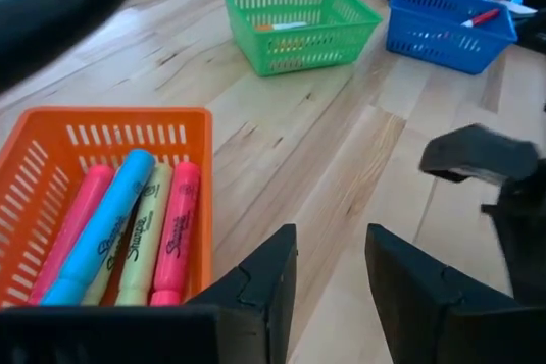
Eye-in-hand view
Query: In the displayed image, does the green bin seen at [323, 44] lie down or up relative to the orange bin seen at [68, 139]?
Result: Up.
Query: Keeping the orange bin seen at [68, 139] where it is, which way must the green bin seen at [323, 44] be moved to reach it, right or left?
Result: Left.
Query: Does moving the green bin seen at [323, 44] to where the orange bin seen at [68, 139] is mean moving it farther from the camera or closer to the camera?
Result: Closer.
